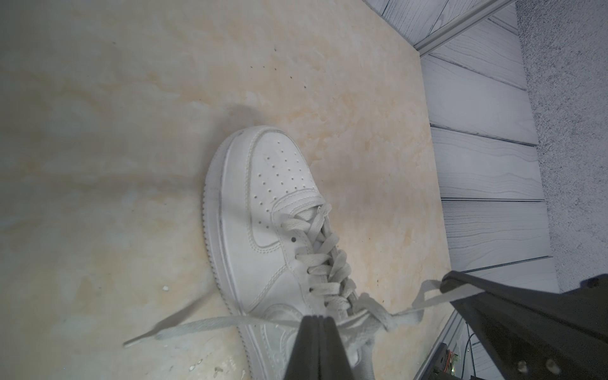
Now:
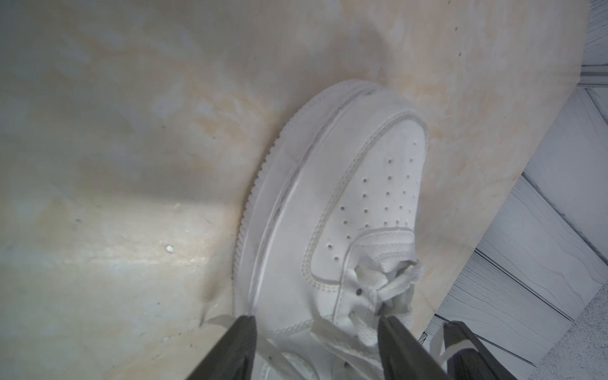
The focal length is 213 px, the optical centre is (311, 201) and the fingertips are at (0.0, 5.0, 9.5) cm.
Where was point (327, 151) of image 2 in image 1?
[229, 172]
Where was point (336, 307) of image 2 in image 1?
[285, 257]
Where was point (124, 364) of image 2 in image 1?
out of view
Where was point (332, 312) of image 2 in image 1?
[284, 262]
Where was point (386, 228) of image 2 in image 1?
[289, 193]
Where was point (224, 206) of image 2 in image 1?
[191, 244]
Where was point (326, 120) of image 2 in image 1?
[223, 158]
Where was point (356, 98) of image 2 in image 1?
[233, 139]
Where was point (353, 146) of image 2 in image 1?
[242, 161]
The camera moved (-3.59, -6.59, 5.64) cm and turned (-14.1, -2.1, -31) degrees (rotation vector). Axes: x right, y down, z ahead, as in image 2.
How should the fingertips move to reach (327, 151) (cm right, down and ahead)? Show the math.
Same point in image 1: (229, 172)
Lens distortion: small
With the camera's turn undone = (229, 172) rotated by (14.1, 2.1, 31) degrees = (274, 78)
Parallax in y = 78 - 151 = -73 px
Pixels from centre = 78 - 201 = -123 px
Depth = (focal length * move down - pixels from centre * move ahead) / parallax = (213 * (-6.59) - (-123) * 5.64) / (-73) = (-1403.67 - (-693.72)) / (-73) = -709.95 / (-73) = 9.7 cm
Right of the camera ~ 0.7 cm
Down from the camera ~ -2.1 cm
From the fingertips = (right, down, depth) - fingertips = (0.7, -2.1, 9.7) - (0.0, 5.0, 9.5) = (0.7, -7.1, 0.2) cm
Between the fingers? no
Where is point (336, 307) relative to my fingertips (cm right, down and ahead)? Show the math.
Same point in image 1: (285, 257)
Lens distortion: small
With the camera's turn undone = (285, 257) rotated by (14.1, 2.1, 31) degrees = (282, 187)
Parallax in y = 187 - 307 = -120 px
Pixels from centre = 187 - 201 = -14 px
Depth = (focal length * move down - pixels from centre * move ahead) / parallax = (213 * (-6.59) - (-14) * 5.64) / (-120) = (-1403.67 - (-78.96)) / (-120) = -1324.71 / (-120) = 11.0 cm
Right of the camera ~ 1.3 cm
Down from the camera ~ 5.1 cm
From the fingertips = (right, down, depth) - fingertips = (1.3, 5.1, 11.0) - (0.0, 5.0, 9.5) = (1.3, 0.1, 1.5) cm
Between the fingers? maybe
